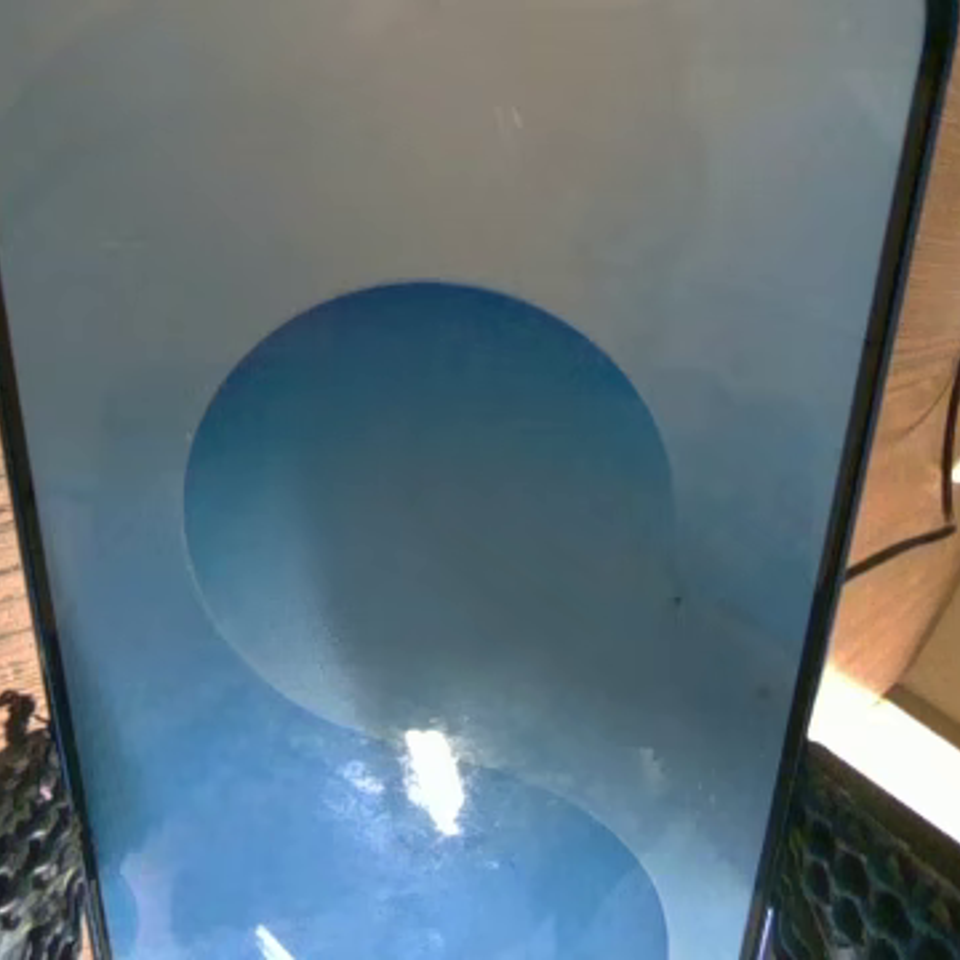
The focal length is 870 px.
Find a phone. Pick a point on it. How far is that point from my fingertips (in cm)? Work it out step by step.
Where the fingertips would meet: at (434, 788), depth ≈ 9.5 cm
Phone: at (436, 262), depth ≈ 7.4 cm
Ahead = object depth − fingertip depth = 7.4 − 9.5 = -2.1 cm
Right of the fingertips ≈ 0.0 cm
Down from the fingertips ≈ -5.3 cm
Distance = √(ahead² + right² + down²) = √((-2.1)² + 0.0² + (-5.3)²) = 5.7 cm
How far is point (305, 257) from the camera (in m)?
0.074
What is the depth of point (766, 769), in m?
0.088
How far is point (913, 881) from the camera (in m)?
0.066
